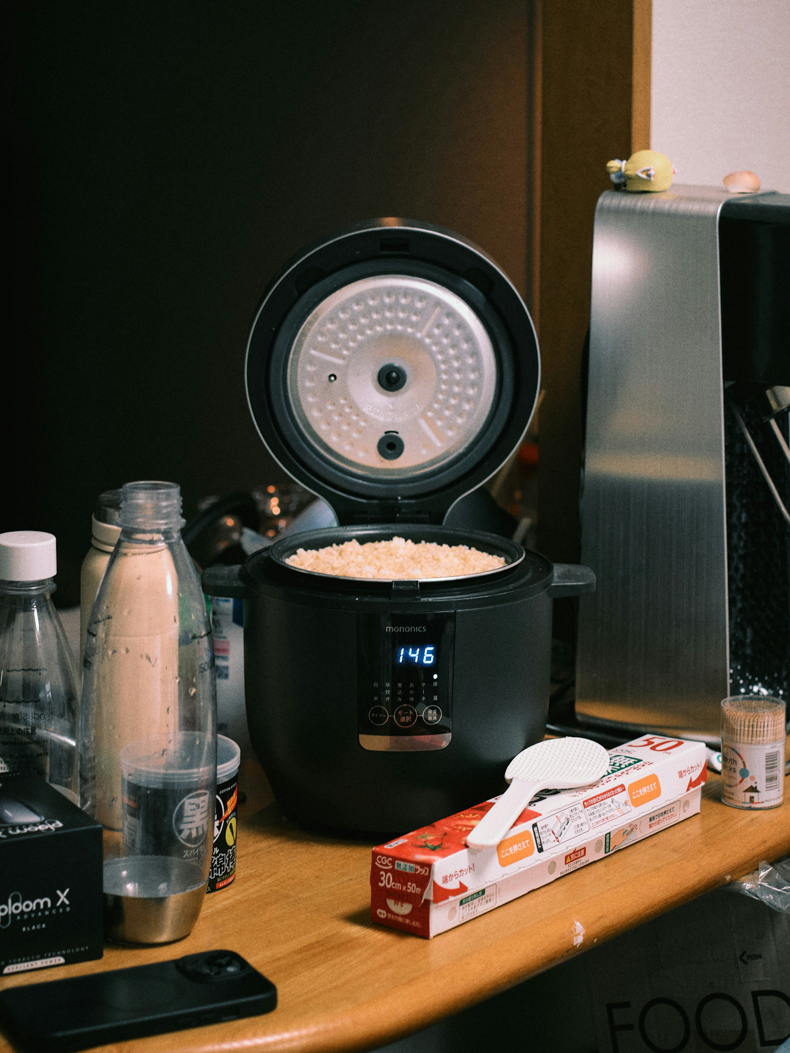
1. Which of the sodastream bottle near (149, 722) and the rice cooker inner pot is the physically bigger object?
The sodastream bottle
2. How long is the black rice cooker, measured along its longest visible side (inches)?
16.2 in
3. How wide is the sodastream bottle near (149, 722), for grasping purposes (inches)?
3.0 in
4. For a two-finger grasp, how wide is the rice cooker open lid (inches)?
8.1 in
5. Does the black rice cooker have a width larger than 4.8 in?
Yes
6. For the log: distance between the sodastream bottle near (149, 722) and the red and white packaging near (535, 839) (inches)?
9.5 in
